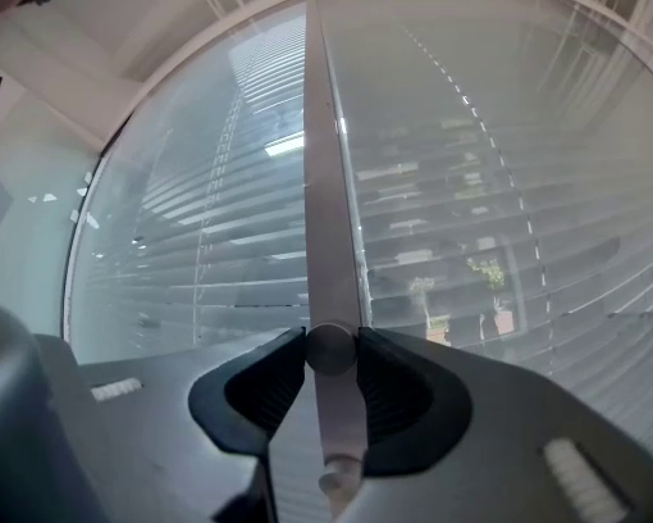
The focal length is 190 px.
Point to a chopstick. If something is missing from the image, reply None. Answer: None
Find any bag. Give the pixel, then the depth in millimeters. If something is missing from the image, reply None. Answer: None
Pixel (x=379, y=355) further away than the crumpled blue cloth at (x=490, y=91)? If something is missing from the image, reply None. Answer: None
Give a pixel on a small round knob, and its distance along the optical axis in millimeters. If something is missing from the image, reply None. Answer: (x=329, y=350), 108mm
